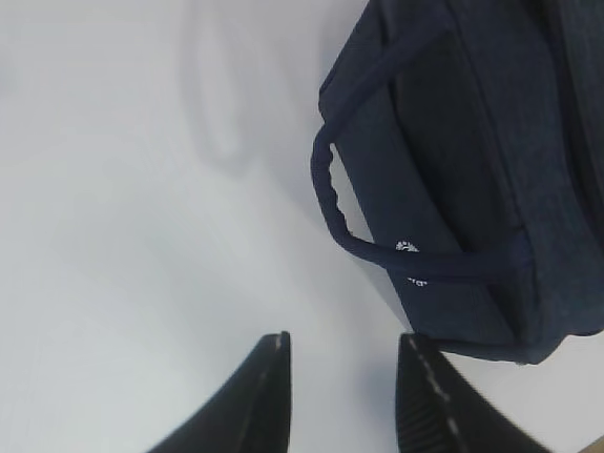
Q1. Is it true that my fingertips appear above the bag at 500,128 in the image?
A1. No

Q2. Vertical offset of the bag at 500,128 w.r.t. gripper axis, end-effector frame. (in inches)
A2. Up 1.6 inches

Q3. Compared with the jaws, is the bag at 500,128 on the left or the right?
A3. Right

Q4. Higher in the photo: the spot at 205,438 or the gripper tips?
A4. The gripper tips

